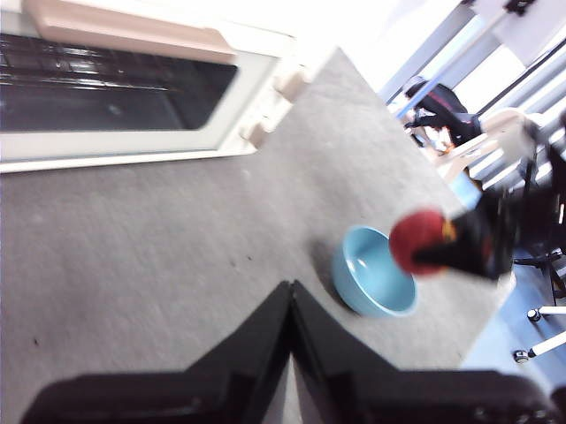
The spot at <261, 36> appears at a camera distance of 13.4 inches.
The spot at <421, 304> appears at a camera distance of 23.4 inches.
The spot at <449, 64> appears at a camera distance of 48.0 inches.
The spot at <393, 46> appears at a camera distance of 55.7 inches.
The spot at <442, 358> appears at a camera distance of 21.7 inches.
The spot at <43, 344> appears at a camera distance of 11.7 inches.
